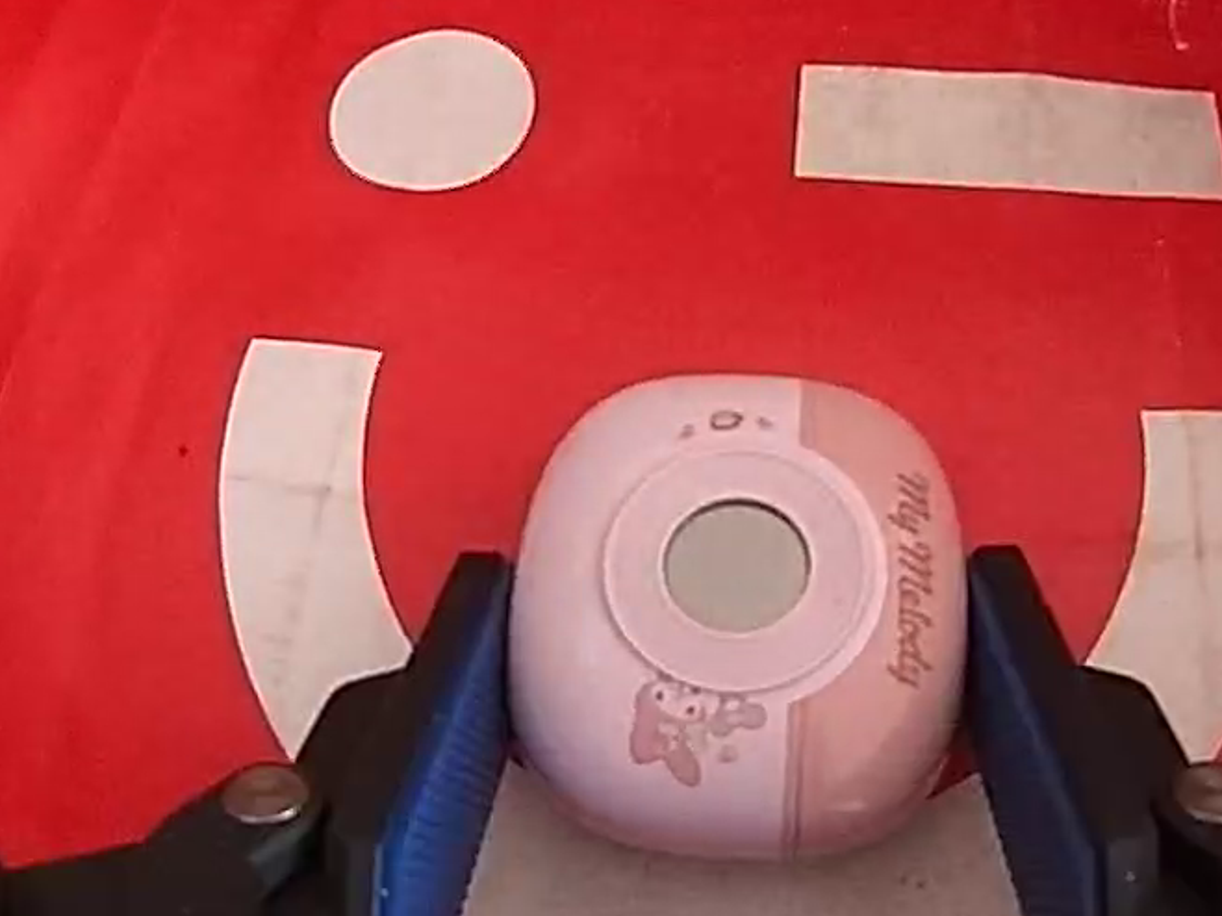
(1) For a two-finger grasp, how wide is the pink case at pixel (x=798, y=733) (cm)?
Solution: approximately 4.2 cm
